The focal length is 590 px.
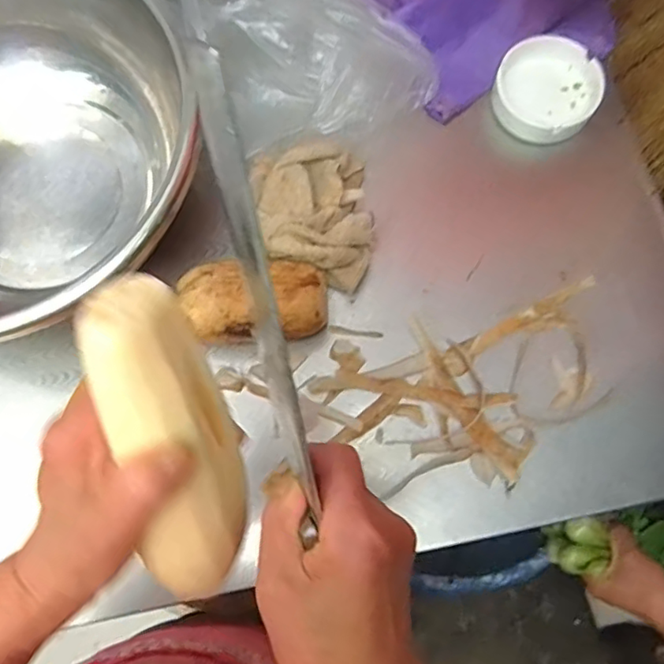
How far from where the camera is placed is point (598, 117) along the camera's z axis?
0.605m

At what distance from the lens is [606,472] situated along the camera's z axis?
518 millimetres

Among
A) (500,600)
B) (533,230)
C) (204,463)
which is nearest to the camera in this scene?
(204,463)

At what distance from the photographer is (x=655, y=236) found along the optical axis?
57.5cm

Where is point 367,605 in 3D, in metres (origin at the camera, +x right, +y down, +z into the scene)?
(0.015, 0.118, 0.253)

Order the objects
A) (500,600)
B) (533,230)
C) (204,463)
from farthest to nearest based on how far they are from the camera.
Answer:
(500,600) → (533,230) → (204,463)

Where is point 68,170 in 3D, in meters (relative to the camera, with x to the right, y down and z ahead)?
(-0.271, -0.166, 0.605)

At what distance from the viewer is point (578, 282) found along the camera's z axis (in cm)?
55.7

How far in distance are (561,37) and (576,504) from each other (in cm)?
45.4

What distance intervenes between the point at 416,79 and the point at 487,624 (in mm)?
1095

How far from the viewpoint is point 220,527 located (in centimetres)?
29.2

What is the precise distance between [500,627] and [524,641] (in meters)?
0.055

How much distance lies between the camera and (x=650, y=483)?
510mm

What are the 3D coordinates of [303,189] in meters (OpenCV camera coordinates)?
(-0.027, -0.132, 0.547)

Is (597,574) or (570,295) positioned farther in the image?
(597,574)

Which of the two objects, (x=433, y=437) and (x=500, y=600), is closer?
(x=433, y=437)

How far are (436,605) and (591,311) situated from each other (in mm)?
918

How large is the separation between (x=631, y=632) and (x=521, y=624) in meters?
0.230

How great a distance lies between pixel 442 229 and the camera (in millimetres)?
587

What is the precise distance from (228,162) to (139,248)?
7.80 inches

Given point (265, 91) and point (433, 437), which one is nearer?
point (433, 437)

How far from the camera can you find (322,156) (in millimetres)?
562

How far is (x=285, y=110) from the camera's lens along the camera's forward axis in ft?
2.054
